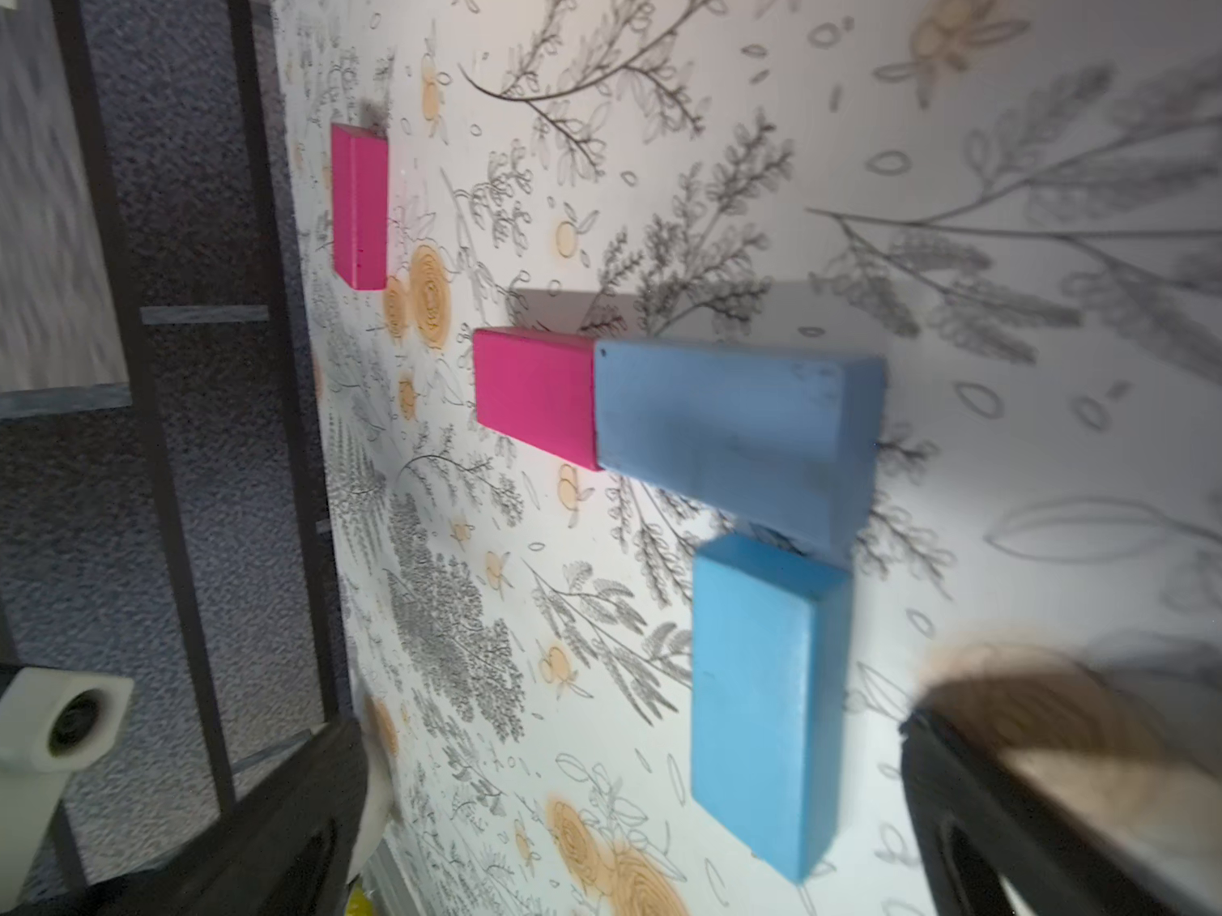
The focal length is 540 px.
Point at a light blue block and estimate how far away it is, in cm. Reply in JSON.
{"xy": [769, 600], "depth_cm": 10.3}
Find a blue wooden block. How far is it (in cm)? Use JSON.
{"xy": [747, 428], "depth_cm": 9.9}
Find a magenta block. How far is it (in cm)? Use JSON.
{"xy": [359, 155], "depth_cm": 22.6}
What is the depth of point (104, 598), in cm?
38.3
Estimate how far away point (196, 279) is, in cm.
38.0
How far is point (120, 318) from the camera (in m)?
0.358
